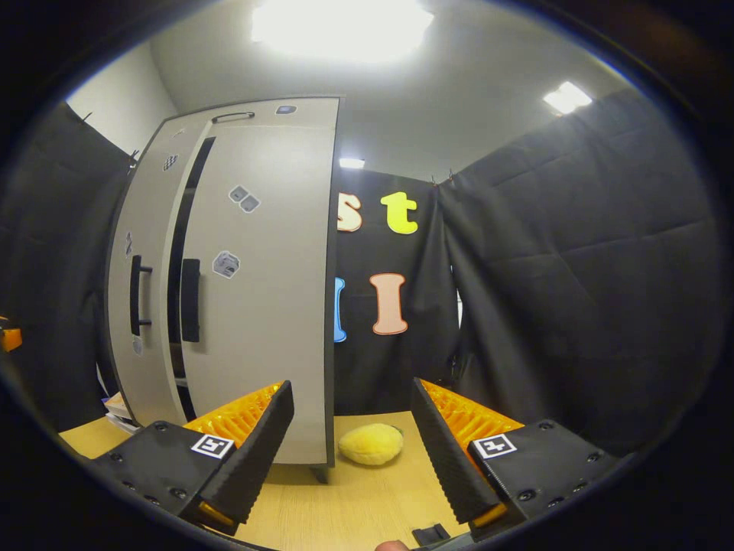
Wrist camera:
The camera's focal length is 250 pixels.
Operator: The yellow plush at <371, 444> is less than 31 centimeters from camera, true? True or false?
Robot: false
Operator: Is it the spot at pixel <375, 170> or the spot at pixel <407, 274> that's farther from the camera? Answer in a sentence.
Robot: Of the spot at pixel <375, 170> and the spot at pixel <407, 274>, the one with the larger depth is the spot at pixel <375, 170>.
Operator: Looking at this photo, what's the depth of the spot at pixel <556, 352> in centimetres? Answer in a sentence.
Robot: The spot at pixel <556, 352> has a depth from the camera of 57.6 centimeters.
Operator: Could you estimate how much farther the spot at pixel <456, 207> is from the camera than the spot at pixel <335, 198> in centimetres? Answer in a sentence.
Robot: Seen from the camera, the spot at pixel <456, 207> lies further off than the spot at pixel <335, 198> by about 72.1 centimeters.
Operator: Which is the more faraway one, the spot at pixel <405, 340> or the spot at pixel <561, 293>? Answer in a sentence.
Robot: Of the spot at pixel <405, 340> and the spot at pixel <561, 293>, the more remote from the camera is the spot at pixel <405, 340>.
Operator: How far is the yellow plush at <371, 444> away from the spot at pixel <561, 293> in centimetres? Answer in a sentence.
Robot: The yellow plush at <371, 444> and the spot at pixel <561, 293> are 74.6 centimeters apart.
Operator: Can you estimate how far the spot at pixel <375, 170> is from the spot at pixel <405, 340> in centimetres? Answer in a sentence.
Robot: The estimated distance from the spot at pixel <375, 170> to the spot at pixel <405, 340> is 105.8 centimeters.
